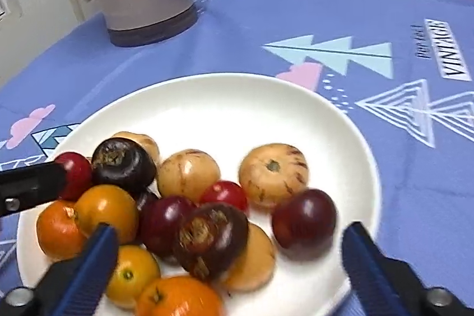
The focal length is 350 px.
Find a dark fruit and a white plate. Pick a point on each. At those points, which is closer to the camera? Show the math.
Dark fruit: at (304, 221), depth ~ 17.9 cm
White plate: at (223, 115), depth ~ 30.8 cm
Comparison: 17.9 < 30.8
Answer: dark fruit
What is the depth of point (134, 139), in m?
0.261
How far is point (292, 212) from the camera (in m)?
0.183
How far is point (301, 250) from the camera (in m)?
0.183
